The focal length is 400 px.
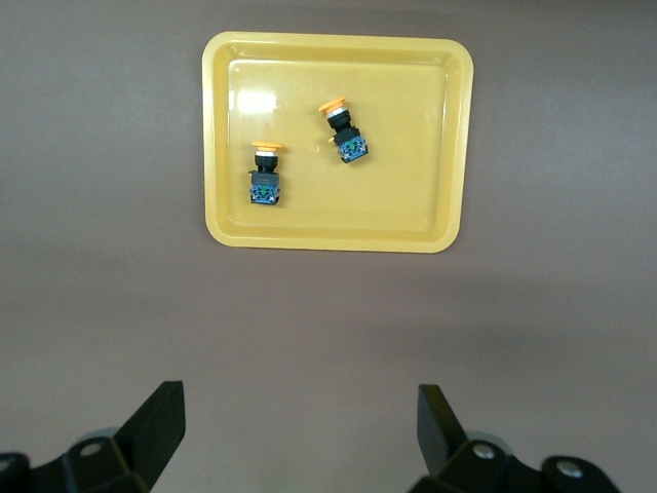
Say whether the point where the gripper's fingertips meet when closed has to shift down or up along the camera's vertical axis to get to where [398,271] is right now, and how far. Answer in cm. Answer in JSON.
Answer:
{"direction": "up", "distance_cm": 2.7}

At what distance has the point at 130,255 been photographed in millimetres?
557

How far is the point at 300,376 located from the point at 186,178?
12.88 inches

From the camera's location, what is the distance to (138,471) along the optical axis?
114 mm

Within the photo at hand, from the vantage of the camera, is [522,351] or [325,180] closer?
[325,180]

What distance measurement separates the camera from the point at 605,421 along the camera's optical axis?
604 millimetres

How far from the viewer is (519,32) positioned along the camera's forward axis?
502 mm

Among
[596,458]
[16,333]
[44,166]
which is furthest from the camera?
[596,458]

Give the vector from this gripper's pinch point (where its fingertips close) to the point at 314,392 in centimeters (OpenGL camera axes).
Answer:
(-1.4, -15.8, -43.2)

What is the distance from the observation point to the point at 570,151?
530 mm

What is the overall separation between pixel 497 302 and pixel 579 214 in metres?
0.165

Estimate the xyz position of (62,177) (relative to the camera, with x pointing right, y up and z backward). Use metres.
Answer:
(-0.366, 0.096, -0.535)

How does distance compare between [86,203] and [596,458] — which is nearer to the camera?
[86,203]

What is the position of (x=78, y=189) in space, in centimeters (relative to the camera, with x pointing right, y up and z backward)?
(-34.6, 8.0, -53.9)

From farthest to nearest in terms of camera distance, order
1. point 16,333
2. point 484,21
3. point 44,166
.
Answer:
point 16,333
point 44,166
point 484,21

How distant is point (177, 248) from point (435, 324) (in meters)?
0.384

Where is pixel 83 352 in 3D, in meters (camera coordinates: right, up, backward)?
(-0.367, -0.155, -0.585)

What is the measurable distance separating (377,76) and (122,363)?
54.6 cm

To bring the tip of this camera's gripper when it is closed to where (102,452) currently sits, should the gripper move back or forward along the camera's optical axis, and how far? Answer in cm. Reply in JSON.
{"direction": "back", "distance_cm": 5.9}

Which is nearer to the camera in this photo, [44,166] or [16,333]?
[44,166]

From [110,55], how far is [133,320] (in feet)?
1.182

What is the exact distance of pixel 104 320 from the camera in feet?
1.887

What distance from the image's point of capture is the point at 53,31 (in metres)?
0.501

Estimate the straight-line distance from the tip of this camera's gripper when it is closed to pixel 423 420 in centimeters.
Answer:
5.0

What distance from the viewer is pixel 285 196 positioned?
543mm

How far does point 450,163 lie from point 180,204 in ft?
1.208

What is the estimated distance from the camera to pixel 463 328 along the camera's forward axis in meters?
0.576
